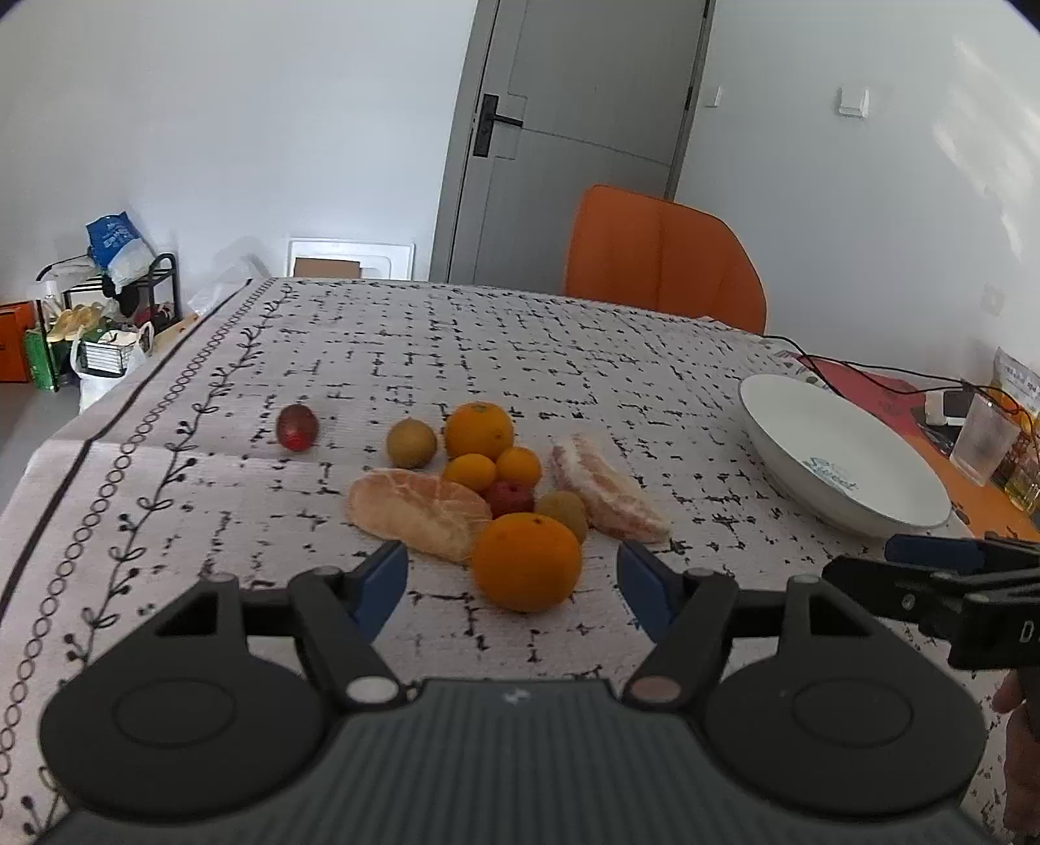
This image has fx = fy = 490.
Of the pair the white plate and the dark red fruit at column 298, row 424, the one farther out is the white plate.
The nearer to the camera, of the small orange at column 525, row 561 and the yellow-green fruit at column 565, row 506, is the small orange.
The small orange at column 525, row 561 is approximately 4 centimetres in width.
